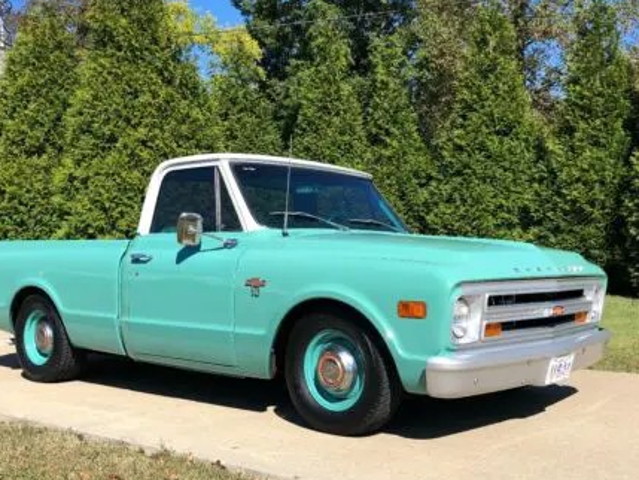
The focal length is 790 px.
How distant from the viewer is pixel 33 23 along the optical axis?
15.6 m

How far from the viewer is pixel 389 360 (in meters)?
4.73

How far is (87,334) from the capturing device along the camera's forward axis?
21.6 ft

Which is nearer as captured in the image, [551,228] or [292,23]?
[551,228]

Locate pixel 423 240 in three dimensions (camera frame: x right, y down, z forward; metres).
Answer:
(0.73, 0.01, 5.48)

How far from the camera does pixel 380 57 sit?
1531cm

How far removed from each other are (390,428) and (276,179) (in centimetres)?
207

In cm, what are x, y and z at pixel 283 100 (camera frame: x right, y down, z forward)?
(-126, -492, 2785)

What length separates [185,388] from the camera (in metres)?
6.81

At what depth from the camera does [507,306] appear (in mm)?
4754

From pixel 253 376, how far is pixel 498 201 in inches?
368

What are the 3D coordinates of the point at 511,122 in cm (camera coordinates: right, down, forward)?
(344, -209, 1405)

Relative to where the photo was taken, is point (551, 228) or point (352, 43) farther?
point (352, 43)

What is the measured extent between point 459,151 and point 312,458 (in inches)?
409

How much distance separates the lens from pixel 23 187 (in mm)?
14763

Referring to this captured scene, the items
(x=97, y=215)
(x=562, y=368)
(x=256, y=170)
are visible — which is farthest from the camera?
(x=97, y=215)

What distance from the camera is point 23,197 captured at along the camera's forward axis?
1472cm

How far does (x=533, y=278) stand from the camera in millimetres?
4901

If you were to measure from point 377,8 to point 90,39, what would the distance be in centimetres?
1771

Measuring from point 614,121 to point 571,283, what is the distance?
934 centimetres

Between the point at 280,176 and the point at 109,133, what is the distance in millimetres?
7941

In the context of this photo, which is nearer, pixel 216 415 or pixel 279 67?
pixel 216 415

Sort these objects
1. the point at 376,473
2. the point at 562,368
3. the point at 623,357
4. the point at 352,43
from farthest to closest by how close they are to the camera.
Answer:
the point at 352,43, the point at 623,357, the point at 562,368, the point at 376,473
